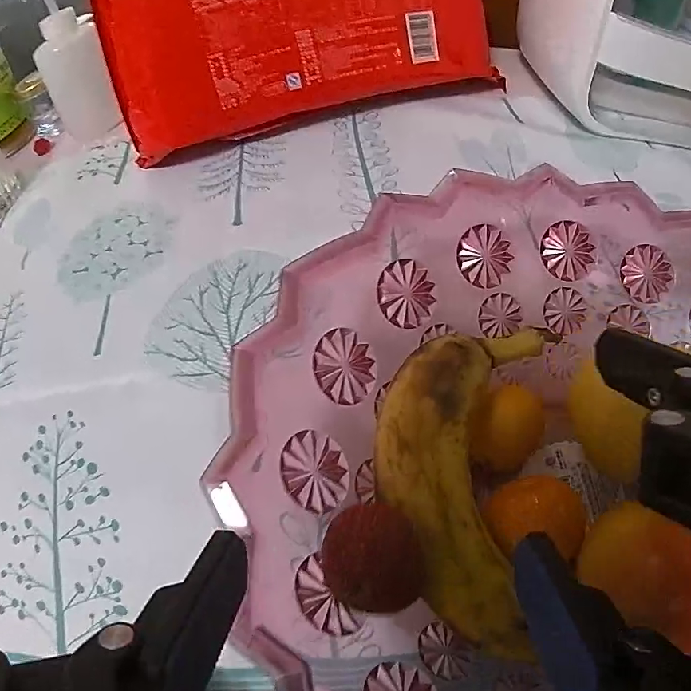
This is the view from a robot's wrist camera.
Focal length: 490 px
The small red fruit seen at <370, 553> — how wide is it in reality?
(1) 4.4 centimeters
(2) 6.4 centimeters
(3) 3.0 centimeters
3
Find the depth of the small red fruit seen at <370, 553>.
(1) 6.4 centimeters
(2) 13.5 centimeters
2
Quick check: how far is the banana seen at <424, 424> from the small red fruit seen at <370, 553>?
(1) 3.0 centimeters
(2) 5.1 centimeters
2
